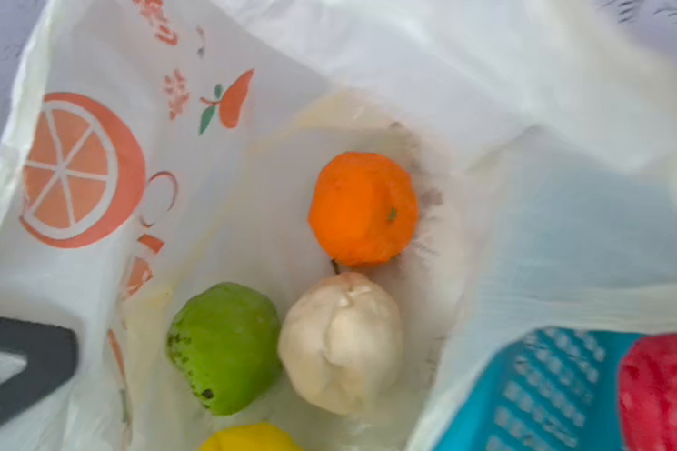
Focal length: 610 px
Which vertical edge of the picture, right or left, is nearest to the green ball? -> Left.
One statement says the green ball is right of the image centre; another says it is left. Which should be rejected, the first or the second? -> The first.
